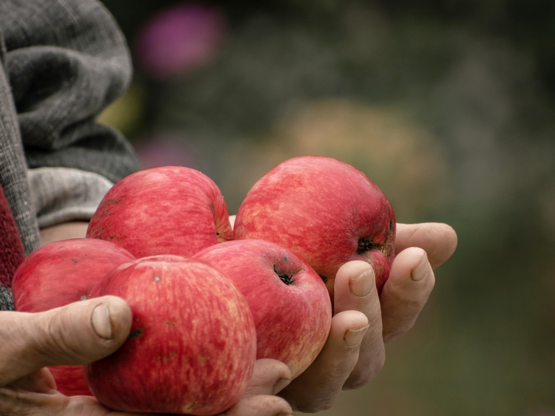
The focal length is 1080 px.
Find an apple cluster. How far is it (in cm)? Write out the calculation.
Location: (212, 279)
Edges: (19, 309), (393, 211)
Size in the image = sqrt((393 - 19)^2 + (309 - 211)^2) = 387 px
Actual size: about 17.4 cm
Depth = focal length * actual size / size in the image = 1080 * 17.4 / 387 = 48.6 cm
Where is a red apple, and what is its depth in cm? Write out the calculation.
Location: (177, 340)
Edges: (161, 411), (193, 260)
Size in the image = sqrt((193 - 161)^2 + (411 - 260)^2) = 154 px
Actual size: about 6.3 cm
Depth = focal length * actual size / size in the image = 1080 * 6.3 / 154 = 44.2 cm
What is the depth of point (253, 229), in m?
0.544
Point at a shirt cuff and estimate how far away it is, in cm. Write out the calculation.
Location: (65, 194)
Edges: (32, 197), (111, 186)
Size in the image = sqrt((111 - 32)^2 + (197 - 186)^2) = 80 px
Actual size: about 4.8 cm
Depth = focal length * actual size / size in the image = 1080 * 4.8 / 80 = 64.8 cm
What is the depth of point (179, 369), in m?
0.440
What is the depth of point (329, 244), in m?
0.536
